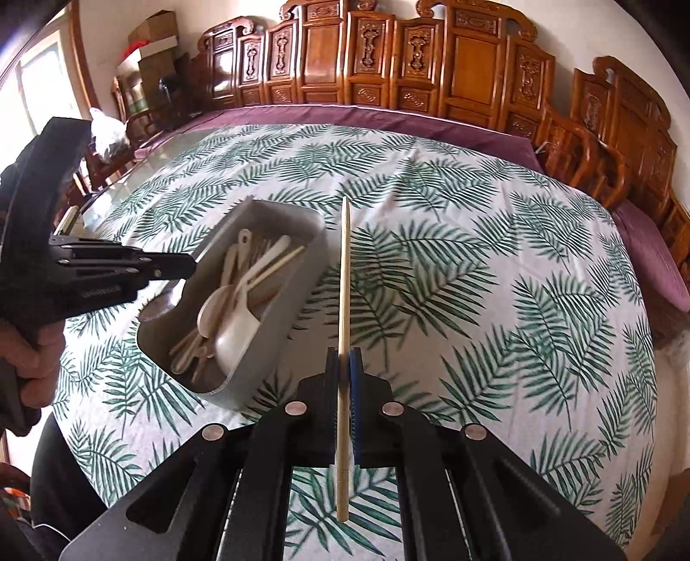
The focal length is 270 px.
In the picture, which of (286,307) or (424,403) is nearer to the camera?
(424,403)

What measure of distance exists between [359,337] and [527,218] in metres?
0.330

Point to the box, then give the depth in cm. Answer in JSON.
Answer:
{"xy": [298, 276], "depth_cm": 22.9}

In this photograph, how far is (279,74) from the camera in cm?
103.0

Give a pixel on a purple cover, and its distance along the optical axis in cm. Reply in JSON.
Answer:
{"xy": [388, 119], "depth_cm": 86.1}

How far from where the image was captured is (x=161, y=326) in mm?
220

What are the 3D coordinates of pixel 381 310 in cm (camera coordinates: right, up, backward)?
(3.7, -1.9, -25.6)

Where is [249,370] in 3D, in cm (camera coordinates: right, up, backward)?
(-7.3, -6.1, -19.2)

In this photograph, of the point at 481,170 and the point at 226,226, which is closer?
the point at 226,226

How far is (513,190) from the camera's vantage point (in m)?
0.377

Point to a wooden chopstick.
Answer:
(344, 268)

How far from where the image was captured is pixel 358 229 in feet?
1.064

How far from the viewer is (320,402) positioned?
0.278 feet

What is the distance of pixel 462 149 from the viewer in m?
0.464

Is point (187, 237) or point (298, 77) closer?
point (187, 237)

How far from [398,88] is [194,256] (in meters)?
1.143

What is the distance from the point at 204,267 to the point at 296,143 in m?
0.376

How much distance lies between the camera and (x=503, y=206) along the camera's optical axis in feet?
1.137

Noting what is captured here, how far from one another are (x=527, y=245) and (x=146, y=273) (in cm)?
41.6

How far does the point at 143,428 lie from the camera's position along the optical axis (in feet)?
0.610
